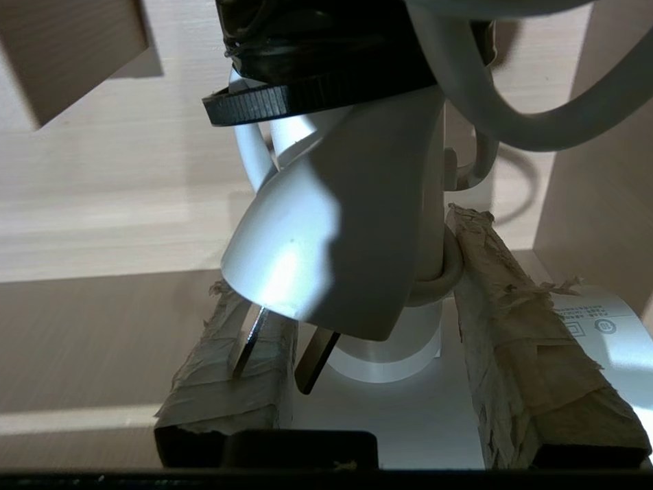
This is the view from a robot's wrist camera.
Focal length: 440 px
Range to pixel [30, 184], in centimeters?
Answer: About 27.7 cm
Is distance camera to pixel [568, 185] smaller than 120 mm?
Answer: No
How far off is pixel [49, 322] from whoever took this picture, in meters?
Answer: About 0.315 m
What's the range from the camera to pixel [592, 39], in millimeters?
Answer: About 217 mm
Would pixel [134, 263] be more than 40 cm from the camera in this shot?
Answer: No
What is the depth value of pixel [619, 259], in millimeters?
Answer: About 209 mm
